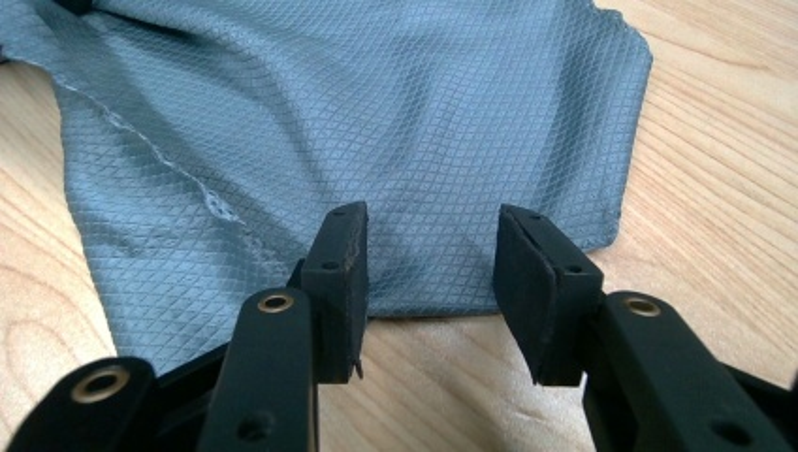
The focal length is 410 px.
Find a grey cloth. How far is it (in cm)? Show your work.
Location: (258, 112)
Edges: (66, 185), (623, 185)
Size in the image = 623 - 66 = 557 px
Physical size ≈ 16.3 cm
Depth = focal length · physical size / size in the image = 410 · 16.3 / 557 = 12.0 cm
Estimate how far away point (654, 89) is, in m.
0.14
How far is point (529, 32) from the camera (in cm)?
15.2
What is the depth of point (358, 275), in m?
0.08
